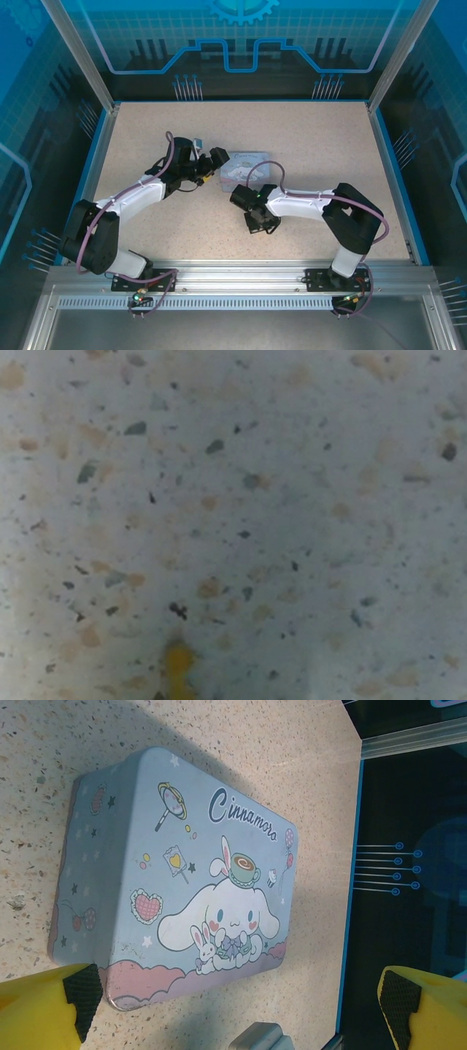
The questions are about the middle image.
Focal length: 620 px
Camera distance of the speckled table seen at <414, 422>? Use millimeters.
81

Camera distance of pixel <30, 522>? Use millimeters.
78

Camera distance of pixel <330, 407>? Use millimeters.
79

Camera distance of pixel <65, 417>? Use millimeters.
75

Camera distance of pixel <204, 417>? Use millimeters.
78

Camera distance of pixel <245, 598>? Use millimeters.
85

